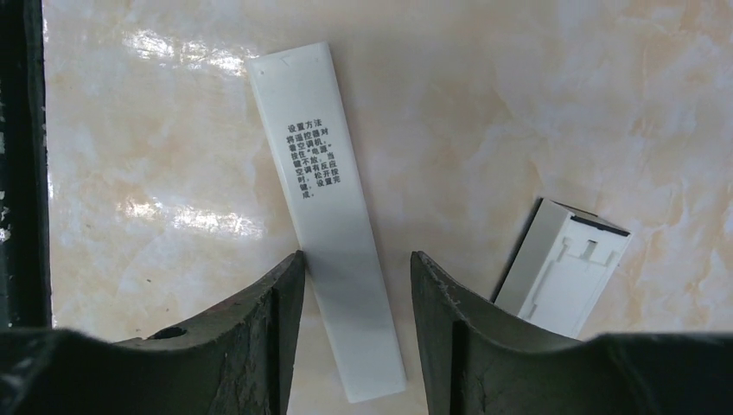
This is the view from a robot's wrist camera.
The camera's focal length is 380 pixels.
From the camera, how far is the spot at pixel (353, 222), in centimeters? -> Approximately 14.8 cm
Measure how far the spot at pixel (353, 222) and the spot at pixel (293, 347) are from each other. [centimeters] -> Approximately 5.1 cm
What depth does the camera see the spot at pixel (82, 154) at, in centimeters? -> Approximately 13.1 cm
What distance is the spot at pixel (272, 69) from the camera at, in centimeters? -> Approximately 12.8 cm
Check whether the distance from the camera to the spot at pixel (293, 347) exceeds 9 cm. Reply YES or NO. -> YES
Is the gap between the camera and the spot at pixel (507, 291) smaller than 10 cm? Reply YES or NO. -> NO
